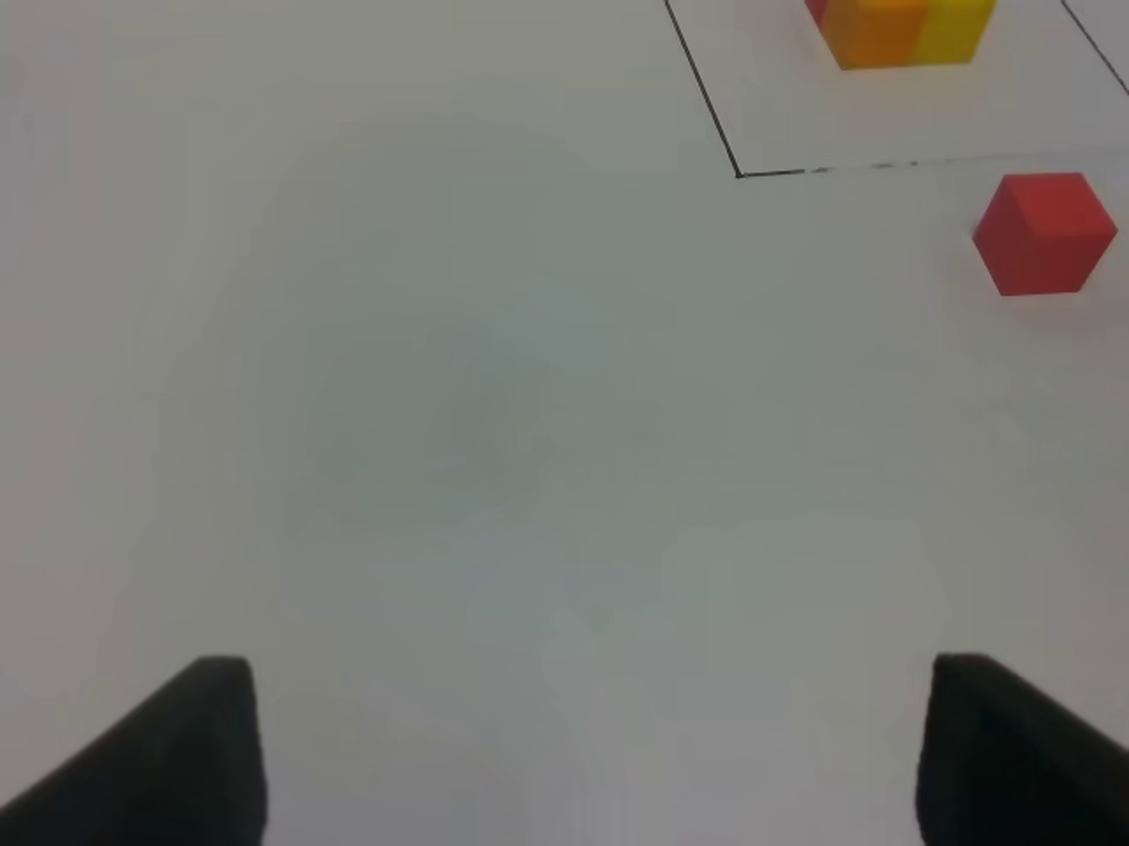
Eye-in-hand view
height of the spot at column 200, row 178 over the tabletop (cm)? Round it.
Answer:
Around 0 cm
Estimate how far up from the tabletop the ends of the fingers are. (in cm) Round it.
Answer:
Around 24 cm
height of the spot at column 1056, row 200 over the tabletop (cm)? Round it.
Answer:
Around 4 cm
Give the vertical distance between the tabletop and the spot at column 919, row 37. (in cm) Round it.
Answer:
Around 2 cm
